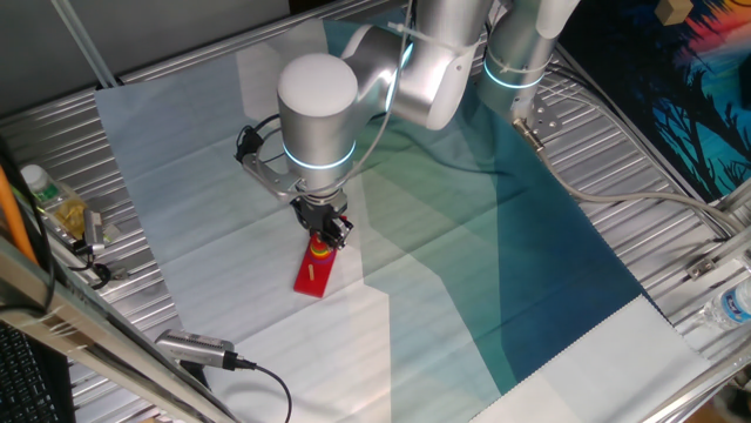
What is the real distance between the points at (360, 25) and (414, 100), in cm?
12.9
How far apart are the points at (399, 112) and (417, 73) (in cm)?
6.2
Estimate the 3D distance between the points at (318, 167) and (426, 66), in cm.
19.7
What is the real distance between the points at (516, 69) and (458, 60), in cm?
41.6
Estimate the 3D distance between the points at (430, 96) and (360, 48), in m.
0.107
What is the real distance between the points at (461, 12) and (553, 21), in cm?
36.8
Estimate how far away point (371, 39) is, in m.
0.703
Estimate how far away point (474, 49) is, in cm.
68.8
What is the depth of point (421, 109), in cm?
70.8
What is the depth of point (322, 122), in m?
0.645
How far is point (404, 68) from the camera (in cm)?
69.6
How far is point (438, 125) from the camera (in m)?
0.722
